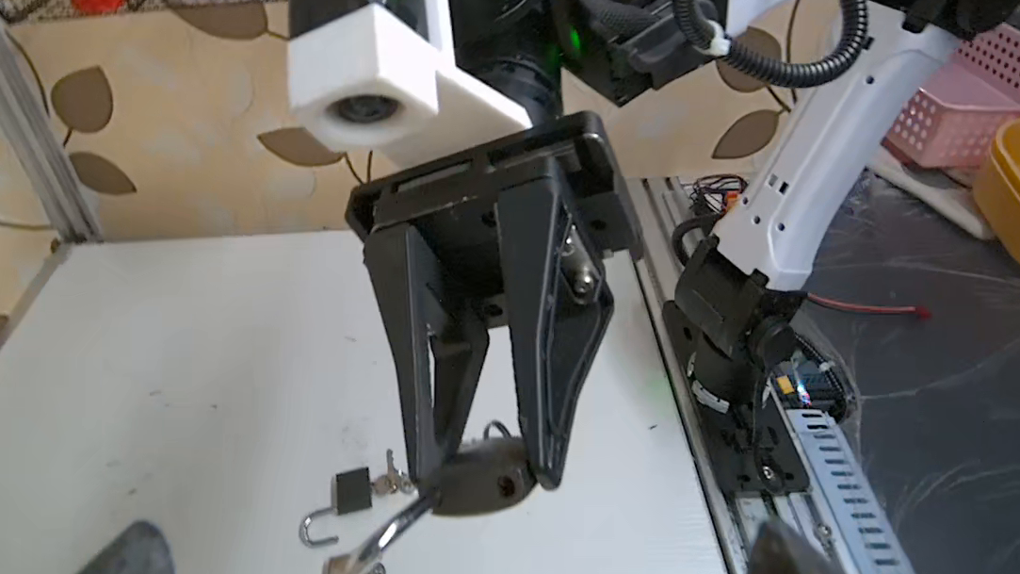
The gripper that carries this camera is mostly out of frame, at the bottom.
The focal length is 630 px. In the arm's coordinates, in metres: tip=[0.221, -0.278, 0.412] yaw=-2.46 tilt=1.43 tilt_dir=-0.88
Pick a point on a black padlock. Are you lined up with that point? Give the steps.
Black padlock: at (478, 480)
Where the gripper would land if it went straight down: below the image
Offset right in the image ≈ 0.000 m
Offset up in the image ≈ 0.050 m
Image right, in the arm's axes = (cos(yaw), sin(yaw)) = (cos(-2.46), sin(-2.46)) = (-0.777, -0.630)
Image up, in the arm's axes = (-sin(yaw), cos(yaw)) = (0.630, -0.777)
Move = offset right × image right + offset up × image up = 0.000 × (-0.777, -0.630) + 0.050 × (0.630, -0.777) = (0.032, -0.039) m
New position = tip + move = (0.221, -0.278) + (0.032, -0.039) = (0.253, -0.317) m
Length of the move = √(0.032² + (-0.039)²) = 0.050 m
Lined up (within 0.02 m)? 0.050 ≥ 0.02, so no
